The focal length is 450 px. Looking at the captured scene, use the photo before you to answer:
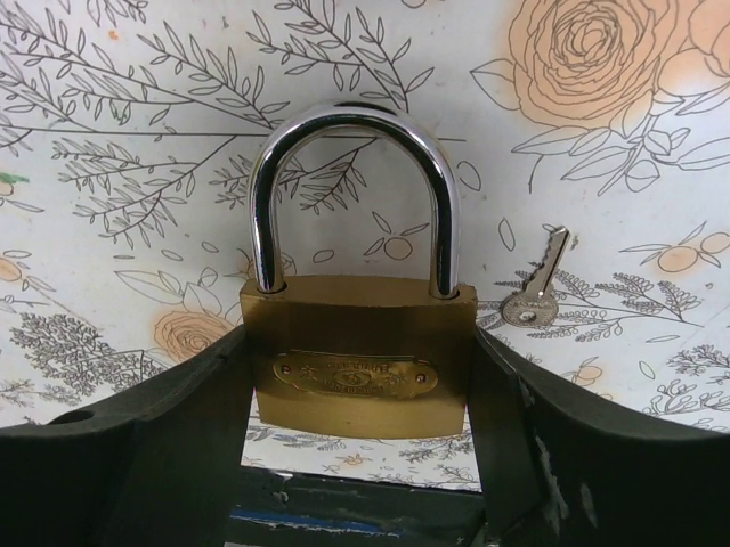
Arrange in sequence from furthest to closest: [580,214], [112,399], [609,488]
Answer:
[580,214] > [112,399] > [609,488]

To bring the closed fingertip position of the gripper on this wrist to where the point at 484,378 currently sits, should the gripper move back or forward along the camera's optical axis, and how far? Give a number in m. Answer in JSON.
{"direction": "back", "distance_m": 0.026}

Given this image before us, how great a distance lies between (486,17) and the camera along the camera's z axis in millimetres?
103

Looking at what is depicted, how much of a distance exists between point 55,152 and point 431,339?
12.6 cm

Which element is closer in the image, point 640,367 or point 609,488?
point 609,488

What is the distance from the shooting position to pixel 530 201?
13.3 cm

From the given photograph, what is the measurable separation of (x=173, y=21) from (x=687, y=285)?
0.172m

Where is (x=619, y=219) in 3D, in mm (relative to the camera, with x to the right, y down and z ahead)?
(77, -18, 134)

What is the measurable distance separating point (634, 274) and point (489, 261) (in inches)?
1.88

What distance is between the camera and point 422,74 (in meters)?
0.112

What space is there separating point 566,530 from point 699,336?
127 mm

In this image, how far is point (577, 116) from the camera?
116mm

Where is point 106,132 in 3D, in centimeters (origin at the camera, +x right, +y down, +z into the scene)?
(-7.6, -4.3, 13.0)

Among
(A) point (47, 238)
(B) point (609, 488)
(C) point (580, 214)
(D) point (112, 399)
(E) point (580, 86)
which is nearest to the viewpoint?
(B) point (609, 488)

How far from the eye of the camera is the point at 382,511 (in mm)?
291

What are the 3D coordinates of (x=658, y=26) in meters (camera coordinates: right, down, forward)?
(0.067, -0.057, 0.101)

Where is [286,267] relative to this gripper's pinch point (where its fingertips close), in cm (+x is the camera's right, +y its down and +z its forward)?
(-2.6, -2.3, 0.8)

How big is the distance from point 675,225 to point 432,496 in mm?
207

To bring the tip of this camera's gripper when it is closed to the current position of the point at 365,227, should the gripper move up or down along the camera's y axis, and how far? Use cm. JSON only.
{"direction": "up", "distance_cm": 3.5}

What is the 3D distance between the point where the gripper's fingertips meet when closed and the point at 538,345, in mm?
73

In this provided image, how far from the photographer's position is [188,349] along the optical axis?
0.631 feet

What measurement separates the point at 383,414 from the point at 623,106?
0.107m

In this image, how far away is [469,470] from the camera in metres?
0.241

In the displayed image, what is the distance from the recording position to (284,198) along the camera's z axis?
0.456 ft

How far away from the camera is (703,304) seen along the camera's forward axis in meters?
0.153

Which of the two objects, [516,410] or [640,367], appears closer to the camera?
[516,410]

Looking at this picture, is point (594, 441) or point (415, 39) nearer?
point (594, 441)
